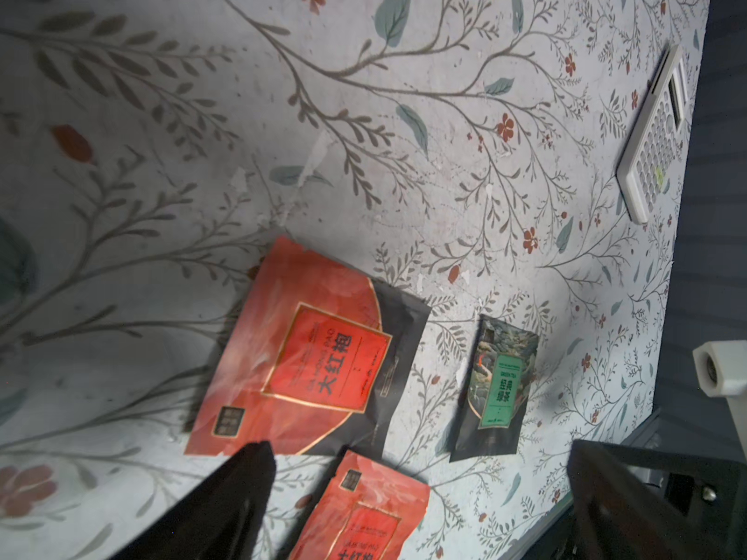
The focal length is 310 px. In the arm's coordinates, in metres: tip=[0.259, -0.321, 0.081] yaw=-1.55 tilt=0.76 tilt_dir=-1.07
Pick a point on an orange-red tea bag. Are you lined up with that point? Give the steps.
Orange-red tea bag: at (304, 358)
Spot straight below the gripper: (332, 385)
Gap right in the image ≈ -0.011 m
Gap up in the image ≈ 0.014 m
Image right, in the arm's axes = (cos(yaw), sin(yaw)) = (cos(-1.55), sin(-1.55)) = (0.021, -1.000)
Image up, in the arm's axes = (-sin(yaw), cos(yaw)) = (1.000, 0.021)
Move = gap right × image right + gap up × image up = -0.011 × (0.021, -1.000) + 0.014 × (1.000, 0.021) = (0.014, 0.011) m
Goal = tip + move = (0.259, -0.321) + (0.014, 0.011) = (0.273, -0.310) m
Length of the move = √(0.014² + 0.011²) = 0.018 m
Lined up (within 0.02 m)? 0.018 < 0.02, so yes
